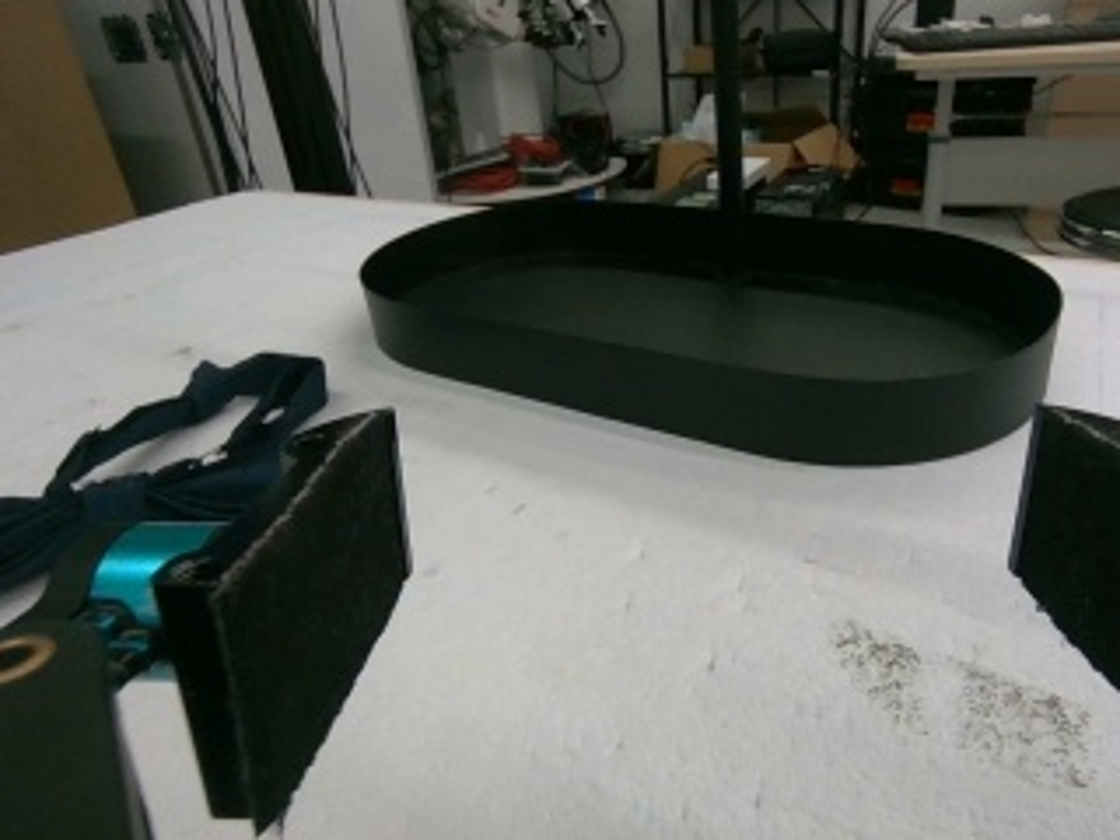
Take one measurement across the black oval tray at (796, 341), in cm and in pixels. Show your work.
Actual size ≈ 24.6 cm
Edge pixels: (370, 300), (1049, 362)
Apparent size = √((1049 - 370)² + (362 - 300)²) = 682 px
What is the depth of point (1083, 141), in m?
1.573
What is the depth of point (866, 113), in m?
2.500
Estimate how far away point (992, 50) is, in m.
1.220
